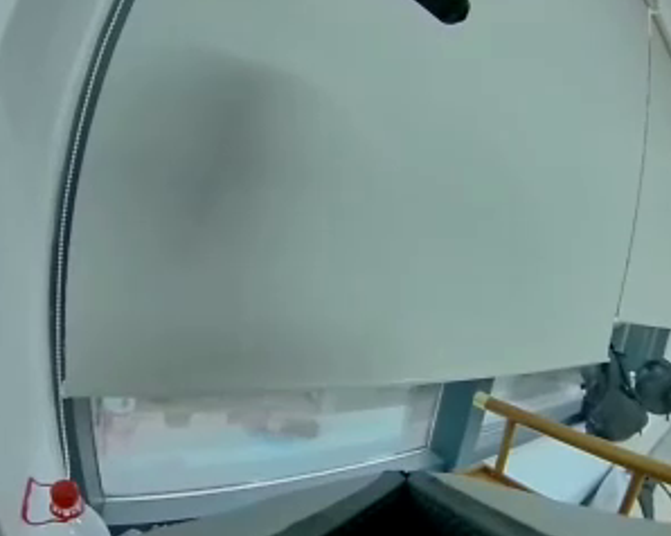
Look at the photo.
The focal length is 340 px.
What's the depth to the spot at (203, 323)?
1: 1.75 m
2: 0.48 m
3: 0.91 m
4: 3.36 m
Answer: 2
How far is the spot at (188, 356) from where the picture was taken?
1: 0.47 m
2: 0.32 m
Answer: 1
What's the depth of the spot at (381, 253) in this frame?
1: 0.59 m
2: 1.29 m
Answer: 1
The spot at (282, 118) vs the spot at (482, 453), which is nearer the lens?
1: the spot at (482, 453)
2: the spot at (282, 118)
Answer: 2
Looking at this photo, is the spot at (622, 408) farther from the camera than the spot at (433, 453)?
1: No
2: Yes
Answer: 2
